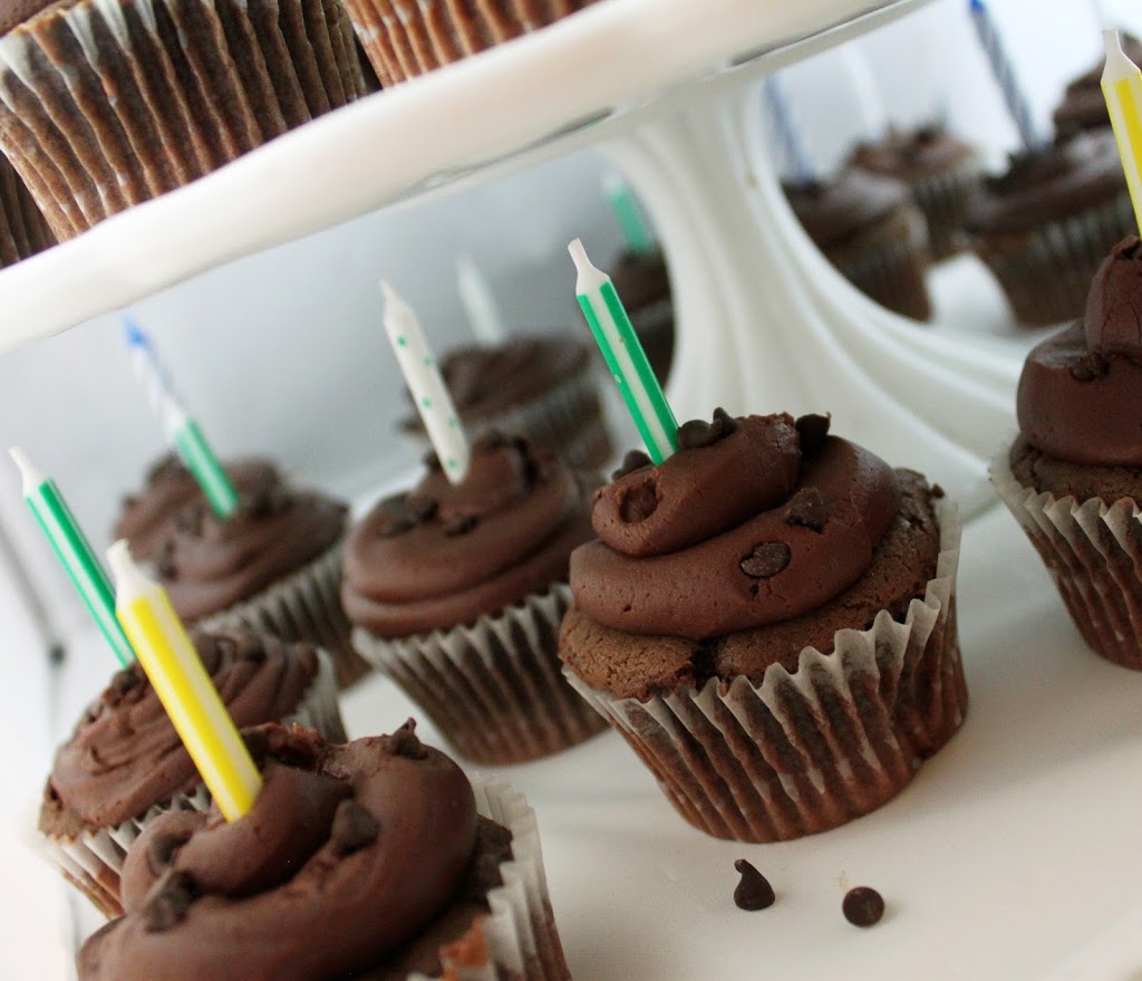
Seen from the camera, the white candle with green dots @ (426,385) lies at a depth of 34 cm.
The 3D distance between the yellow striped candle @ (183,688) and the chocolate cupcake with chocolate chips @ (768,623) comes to 9 cm.
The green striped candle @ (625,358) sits 29 cm from the camera.
